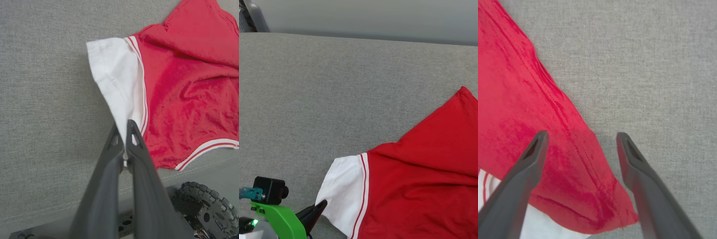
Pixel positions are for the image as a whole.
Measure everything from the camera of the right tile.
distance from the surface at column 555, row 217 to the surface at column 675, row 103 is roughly 14 cm
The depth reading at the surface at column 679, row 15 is 16 cm.
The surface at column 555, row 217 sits 14 cm from the camera.
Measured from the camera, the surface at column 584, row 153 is 14 cm away.
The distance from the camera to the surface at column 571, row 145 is 14 cm.
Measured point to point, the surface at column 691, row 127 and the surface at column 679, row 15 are 10 cm apart.
